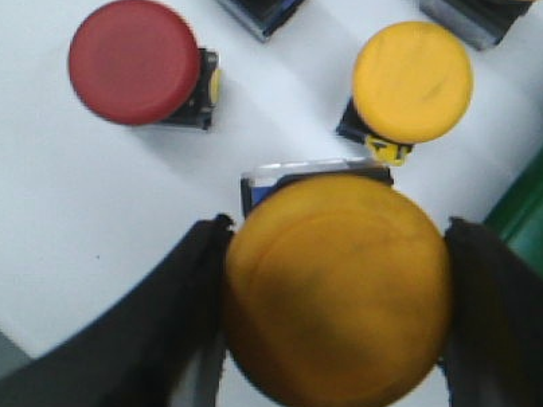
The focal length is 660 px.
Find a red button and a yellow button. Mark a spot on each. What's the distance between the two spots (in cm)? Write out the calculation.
Red button: at (135, 57), depth ≈ 19.9 cm
Yellow button: at (338, 305), depth ≈ 10.1 cm
Offset in the image plane ≈ 7.7 cm
Depth offset = 19.9 - 10.1 = 9.8 cm
Straight-line distance = √(offset in the image plane² + depth offset²) = √(7.7² + 9.8²) = 12.5 cm
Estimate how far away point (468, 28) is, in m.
0.271
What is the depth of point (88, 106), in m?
0.198
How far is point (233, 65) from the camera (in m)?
0.278
